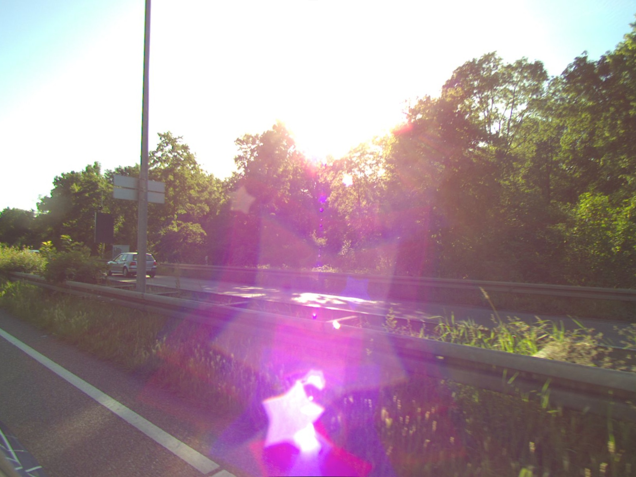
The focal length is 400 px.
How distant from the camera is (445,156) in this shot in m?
17.0

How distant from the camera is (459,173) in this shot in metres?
16.8

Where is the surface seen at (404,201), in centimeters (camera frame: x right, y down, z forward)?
(425, -177, 1944)

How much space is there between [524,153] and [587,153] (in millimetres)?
12627

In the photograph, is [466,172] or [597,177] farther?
[597,177]

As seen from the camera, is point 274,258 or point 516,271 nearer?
point 516,271

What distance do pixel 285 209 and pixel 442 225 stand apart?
2386 cm

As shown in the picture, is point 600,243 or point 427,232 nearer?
point 600,243

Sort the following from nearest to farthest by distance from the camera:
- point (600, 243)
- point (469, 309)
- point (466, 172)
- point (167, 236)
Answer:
point (469, 309)
point (600, 243)
point (466, 172)
point (167, 236)

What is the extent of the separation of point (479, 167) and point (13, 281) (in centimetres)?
1752

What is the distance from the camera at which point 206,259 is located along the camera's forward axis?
94.9 feet

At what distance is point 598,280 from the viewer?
1364 centimetres

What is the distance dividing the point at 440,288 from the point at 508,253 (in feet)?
11.3

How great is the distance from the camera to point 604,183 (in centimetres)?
4000

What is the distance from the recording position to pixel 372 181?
3175 centimetres

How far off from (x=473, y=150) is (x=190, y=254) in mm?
20586

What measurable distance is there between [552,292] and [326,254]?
1497 centimetres

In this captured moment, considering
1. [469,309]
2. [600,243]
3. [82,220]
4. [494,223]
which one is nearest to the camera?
[469,309]

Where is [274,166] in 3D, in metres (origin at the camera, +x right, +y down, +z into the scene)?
(-3.68, -5.89, 33.27)

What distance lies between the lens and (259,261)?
87.2 feet

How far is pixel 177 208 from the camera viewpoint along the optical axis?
4030cm

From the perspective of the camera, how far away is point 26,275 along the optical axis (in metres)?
11.5

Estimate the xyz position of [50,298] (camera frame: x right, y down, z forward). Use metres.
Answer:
(-6.61, 1.44, 9.79)
